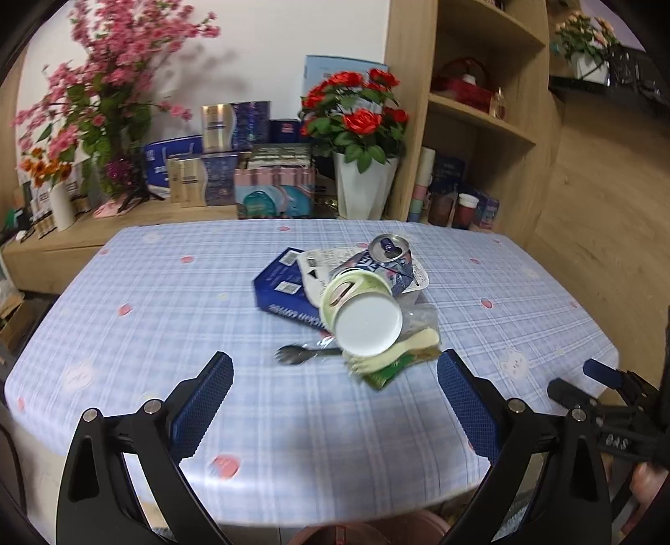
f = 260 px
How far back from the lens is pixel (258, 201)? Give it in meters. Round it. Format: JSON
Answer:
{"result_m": 0.60}
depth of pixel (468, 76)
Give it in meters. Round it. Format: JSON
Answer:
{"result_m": 0.60}
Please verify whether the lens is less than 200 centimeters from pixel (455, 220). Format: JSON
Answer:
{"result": true}
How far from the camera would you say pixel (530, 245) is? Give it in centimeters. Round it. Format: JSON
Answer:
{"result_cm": 73}
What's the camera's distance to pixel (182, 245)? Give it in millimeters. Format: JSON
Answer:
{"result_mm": 477}
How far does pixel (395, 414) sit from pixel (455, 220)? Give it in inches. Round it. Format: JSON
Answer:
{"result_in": 27}
